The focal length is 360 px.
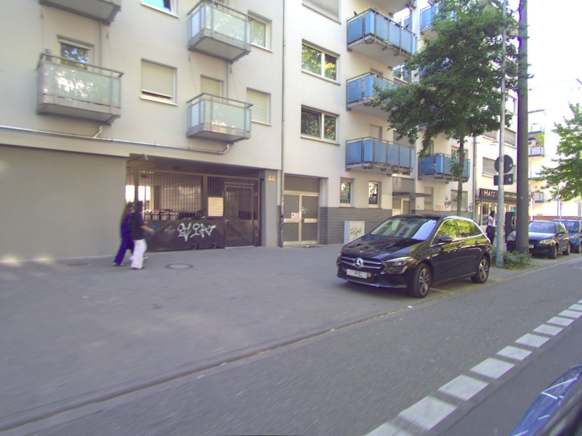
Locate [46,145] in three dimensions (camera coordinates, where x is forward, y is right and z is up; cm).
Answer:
(893, -637, 181)

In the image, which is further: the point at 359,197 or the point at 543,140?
the point at 543,140

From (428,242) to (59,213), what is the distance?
9213 millimetres

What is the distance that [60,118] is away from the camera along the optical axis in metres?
9.17

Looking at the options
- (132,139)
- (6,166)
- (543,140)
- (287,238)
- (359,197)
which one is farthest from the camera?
(543,140)

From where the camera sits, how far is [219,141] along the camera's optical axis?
12.4 metres

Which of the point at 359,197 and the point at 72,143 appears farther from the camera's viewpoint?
the point at 359,197

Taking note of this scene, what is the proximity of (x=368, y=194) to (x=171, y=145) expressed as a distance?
417 inches

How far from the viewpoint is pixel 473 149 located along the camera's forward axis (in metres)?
26.2

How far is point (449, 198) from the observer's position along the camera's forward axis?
23787 mm

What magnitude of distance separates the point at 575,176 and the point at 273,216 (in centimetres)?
2663

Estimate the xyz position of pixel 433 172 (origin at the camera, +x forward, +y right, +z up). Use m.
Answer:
(21.01, 7.96, 2.47)

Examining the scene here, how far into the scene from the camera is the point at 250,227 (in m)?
13.8

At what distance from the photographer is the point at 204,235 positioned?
12.5 meters

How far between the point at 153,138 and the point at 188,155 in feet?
4.12

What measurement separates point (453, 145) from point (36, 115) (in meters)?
23.0

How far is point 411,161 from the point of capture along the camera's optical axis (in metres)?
18.5

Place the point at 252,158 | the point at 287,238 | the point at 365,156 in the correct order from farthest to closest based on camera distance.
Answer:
the point at 365,156 > the point at 287,238 > the point at 252,158

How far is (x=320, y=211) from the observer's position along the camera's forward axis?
1663cm

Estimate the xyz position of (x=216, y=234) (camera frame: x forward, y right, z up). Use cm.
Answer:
(1286, -267, -56)

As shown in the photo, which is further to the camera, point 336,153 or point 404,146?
point 404,146

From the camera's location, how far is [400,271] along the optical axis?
22.2 feet

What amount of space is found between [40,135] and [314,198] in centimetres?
1077
